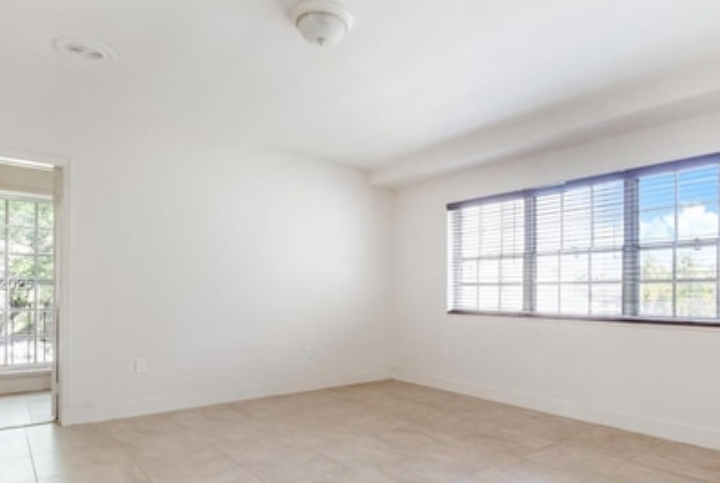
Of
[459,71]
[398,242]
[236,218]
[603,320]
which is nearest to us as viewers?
[459,71]

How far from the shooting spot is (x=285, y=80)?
353 centimetres

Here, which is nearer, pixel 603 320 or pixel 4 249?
pixel 603 320

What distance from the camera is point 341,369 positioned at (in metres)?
5.59

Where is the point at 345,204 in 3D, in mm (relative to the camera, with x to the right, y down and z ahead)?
(-153, -417, 5793)

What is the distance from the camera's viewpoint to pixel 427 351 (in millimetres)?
5568

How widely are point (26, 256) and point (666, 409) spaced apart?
6.62 meters

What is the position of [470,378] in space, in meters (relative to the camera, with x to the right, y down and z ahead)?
(1.20, 1.49, 5.00)

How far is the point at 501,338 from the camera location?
4728 millimetres

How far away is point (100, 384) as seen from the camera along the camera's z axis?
13.5ft

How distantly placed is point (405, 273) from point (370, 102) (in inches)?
103

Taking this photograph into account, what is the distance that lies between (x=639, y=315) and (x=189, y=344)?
157 inches

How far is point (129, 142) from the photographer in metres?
4.45

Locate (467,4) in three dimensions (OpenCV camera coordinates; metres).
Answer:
(0.57, -1.21, 2.59)

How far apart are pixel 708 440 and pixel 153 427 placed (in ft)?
13.9

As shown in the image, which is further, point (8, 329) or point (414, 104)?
point (8, 329)

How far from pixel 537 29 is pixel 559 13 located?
169mm

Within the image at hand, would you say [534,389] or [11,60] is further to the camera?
[534,389]

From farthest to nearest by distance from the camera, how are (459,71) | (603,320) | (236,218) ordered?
(236,218) > (603,320) > (459,71)

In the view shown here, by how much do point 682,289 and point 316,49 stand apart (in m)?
3.16

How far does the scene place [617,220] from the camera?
13.0ft

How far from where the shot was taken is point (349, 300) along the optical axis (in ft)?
18.8

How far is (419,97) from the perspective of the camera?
3759mm
